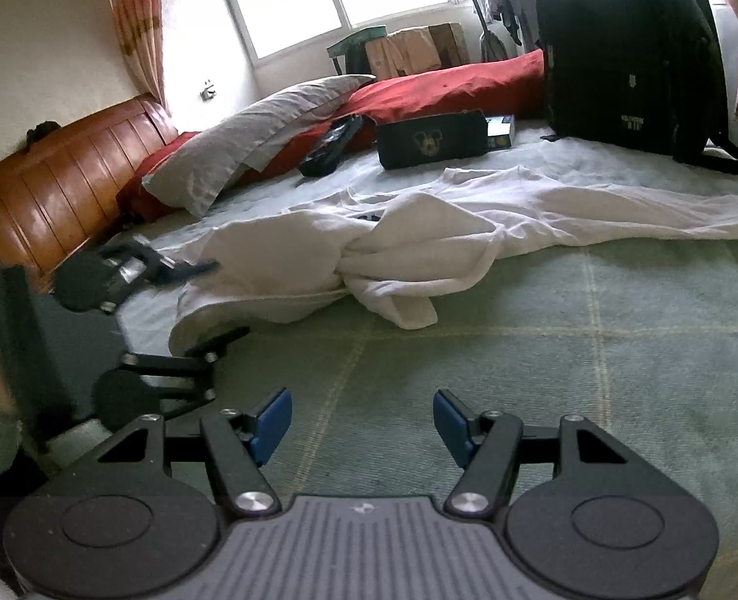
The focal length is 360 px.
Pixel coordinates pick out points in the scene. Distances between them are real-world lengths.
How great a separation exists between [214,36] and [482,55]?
6.012 ft

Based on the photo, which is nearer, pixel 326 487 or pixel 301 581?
pixel 301 581

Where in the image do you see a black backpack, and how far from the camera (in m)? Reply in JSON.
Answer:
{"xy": [630, 63], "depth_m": 0.382}

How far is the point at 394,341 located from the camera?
0.245 meters

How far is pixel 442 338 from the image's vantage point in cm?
23.3

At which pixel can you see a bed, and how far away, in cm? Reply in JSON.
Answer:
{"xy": [595, 318], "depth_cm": 20.5}

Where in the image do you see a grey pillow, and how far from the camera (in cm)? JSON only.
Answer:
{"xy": [258, 121], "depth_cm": 87.8}

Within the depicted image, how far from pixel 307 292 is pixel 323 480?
148 millimetres

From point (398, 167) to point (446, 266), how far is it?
1.346 ft

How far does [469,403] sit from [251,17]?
312.4 cm

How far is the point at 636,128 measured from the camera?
0.424 m

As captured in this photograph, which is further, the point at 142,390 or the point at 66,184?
the point at 66,184

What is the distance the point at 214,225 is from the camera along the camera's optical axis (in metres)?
0.695

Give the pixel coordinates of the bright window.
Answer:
(375, 4)

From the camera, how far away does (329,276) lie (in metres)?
0.278

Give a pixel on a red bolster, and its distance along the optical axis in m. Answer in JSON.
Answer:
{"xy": [449, 88], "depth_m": 0.780}

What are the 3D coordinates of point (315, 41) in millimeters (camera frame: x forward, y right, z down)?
(2127, -378, -1863)

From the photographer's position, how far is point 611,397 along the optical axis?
16.0cm

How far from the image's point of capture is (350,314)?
0.922 ft

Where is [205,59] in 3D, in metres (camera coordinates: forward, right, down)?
(1.882, -1.091, -1.637)

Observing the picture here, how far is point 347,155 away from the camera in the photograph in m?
0.830

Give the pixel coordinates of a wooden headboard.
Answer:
[57, 185]
